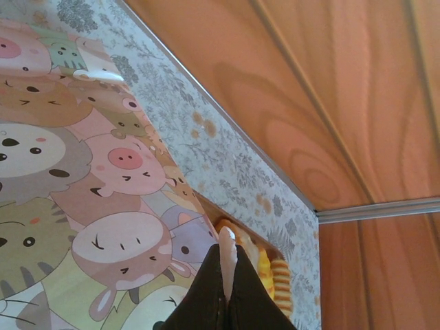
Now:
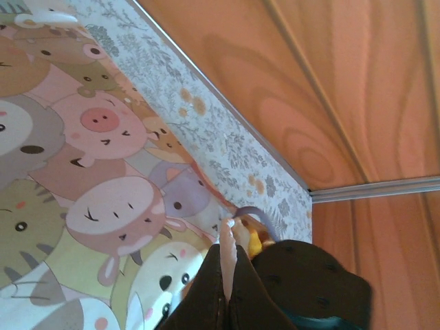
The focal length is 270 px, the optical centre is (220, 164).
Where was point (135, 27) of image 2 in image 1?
[153, 56]
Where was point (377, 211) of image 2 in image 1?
[384, 232]
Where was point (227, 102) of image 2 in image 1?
[235, 124]
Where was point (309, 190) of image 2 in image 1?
[315, 211]
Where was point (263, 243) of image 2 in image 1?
[272, 262]
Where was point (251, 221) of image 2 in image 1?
[260, 239]
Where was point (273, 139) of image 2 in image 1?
[279, 160]
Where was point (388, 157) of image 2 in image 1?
[392, 178]
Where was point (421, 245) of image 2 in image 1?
[430, 267]
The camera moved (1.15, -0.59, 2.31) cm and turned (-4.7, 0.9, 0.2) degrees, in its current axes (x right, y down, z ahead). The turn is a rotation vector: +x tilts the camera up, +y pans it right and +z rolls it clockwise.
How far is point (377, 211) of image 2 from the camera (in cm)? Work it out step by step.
Match in image 1: (384, 232)
Lens distortion: small
With the camera's turn undone = (384, 232) rotated by (4.7, -0.9, -0.2) degrees = (376, 208)
Disparity in y = 208 − 211 = -3 px, too small to triangulate
Depth by eye ≈ 86.0 cm
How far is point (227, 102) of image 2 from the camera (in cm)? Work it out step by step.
Match in image 1: (235, 124)
Lens distortion: small
With the camera's turn undone = (235, 124) rotated by (4.7, -0.9, -0.2) degrees = (231, 101)
Disparity in x = 231 − 227 = 4 px, too small to triangulate
Depth by eye ≈ 63.7 cm
